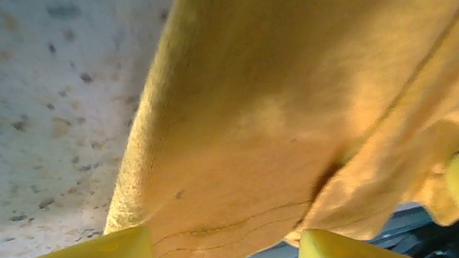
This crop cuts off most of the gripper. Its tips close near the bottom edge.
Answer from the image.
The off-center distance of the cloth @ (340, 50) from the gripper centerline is 2.7 centimeters to the right.
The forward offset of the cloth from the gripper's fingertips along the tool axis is 1.7 centimeters.
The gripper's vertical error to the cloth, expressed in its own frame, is 4.6 centimeters up.
